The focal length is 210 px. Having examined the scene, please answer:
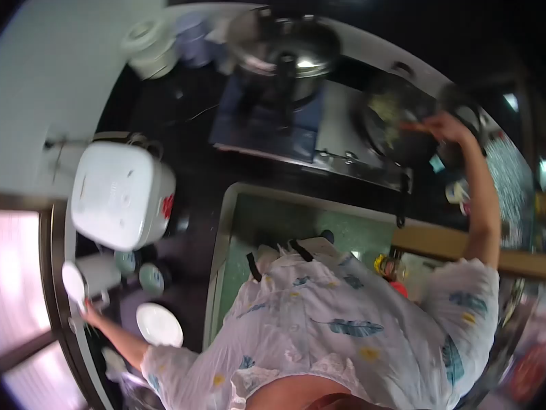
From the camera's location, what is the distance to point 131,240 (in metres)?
0.467

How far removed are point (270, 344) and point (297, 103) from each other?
0.621 meters

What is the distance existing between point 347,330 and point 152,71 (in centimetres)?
102.6

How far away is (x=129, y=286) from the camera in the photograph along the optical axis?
0.745 meters

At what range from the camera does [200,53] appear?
0.619 m

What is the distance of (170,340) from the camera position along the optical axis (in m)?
0.606

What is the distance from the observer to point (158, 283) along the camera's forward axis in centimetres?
60.2

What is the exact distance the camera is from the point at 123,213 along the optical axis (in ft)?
1.490

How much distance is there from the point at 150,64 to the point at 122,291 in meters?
1.047

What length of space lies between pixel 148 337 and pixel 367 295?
0.828 m

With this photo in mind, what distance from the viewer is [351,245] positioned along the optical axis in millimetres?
1602

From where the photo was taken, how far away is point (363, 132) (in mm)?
715

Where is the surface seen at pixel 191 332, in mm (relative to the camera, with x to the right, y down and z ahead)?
(-304, 475, 638)

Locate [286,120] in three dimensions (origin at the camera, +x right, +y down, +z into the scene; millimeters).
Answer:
(27, -167, 394)

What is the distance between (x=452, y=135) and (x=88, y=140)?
1.199 m

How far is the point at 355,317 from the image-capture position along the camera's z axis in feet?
0.728

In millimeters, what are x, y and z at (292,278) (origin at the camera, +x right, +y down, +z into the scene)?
(38, 147, 401)

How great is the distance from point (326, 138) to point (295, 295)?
1.927 feet
